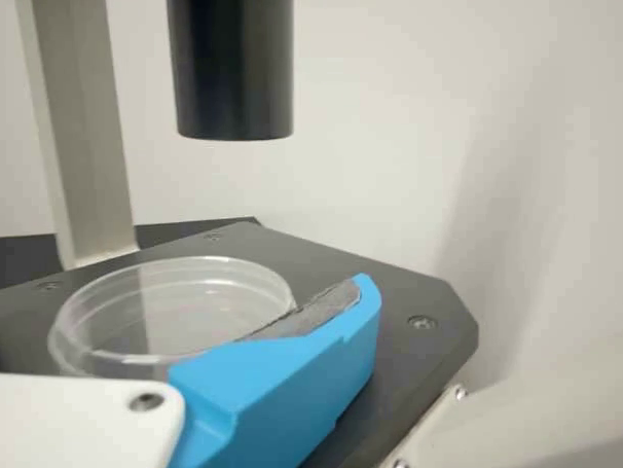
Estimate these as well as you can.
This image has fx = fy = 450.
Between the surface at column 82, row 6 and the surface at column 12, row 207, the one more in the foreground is the surface at column 82, row 6.
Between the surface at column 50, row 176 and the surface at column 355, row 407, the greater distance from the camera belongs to the surface at column 50, row 176.
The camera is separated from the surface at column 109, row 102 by 26.4 cm.
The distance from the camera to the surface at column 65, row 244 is 27.2 cm.
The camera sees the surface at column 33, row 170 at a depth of 84.6 cm.
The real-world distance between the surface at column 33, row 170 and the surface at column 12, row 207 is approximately 8.5 cm.
